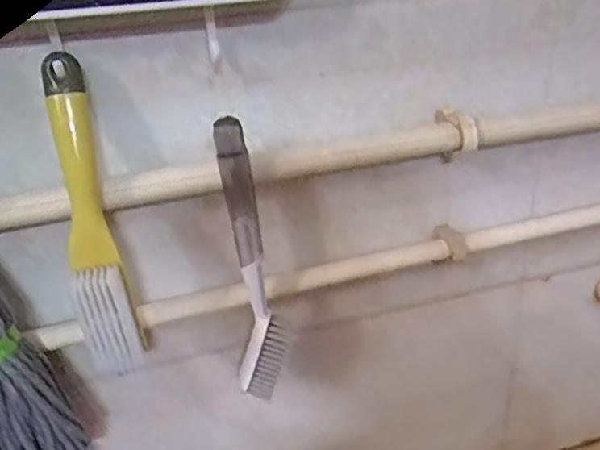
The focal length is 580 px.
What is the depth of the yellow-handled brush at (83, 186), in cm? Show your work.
Opposite edges: (49, 55), (121, 372)
True size across the view ≈ 22.9 cm
Apparent size = √((121 - 49)² + (372 - 55)²) = 325 px
Depth = focal length · true size / apparent size = 580 · 22.9 / 325 = 40.9 cm
